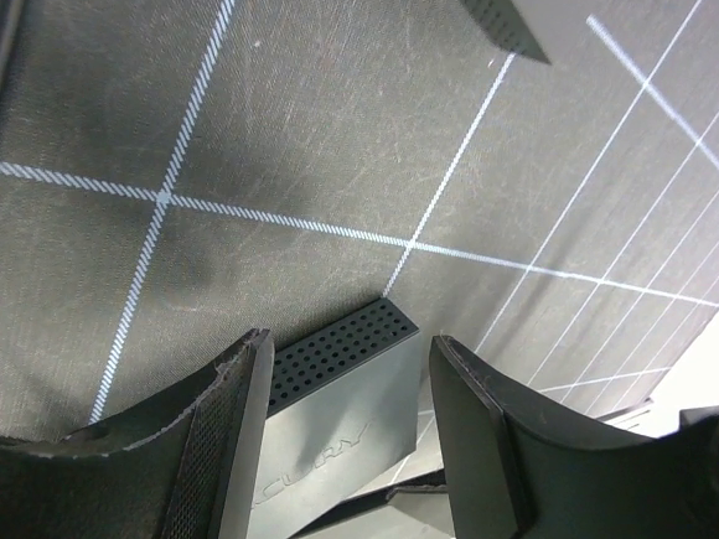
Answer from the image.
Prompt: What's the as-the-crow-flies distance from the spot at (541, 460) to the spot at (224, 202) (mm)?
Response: ~114 millimeters

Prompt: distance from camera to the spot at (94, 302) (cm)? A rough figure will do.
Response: The depth is 14 centimeters.

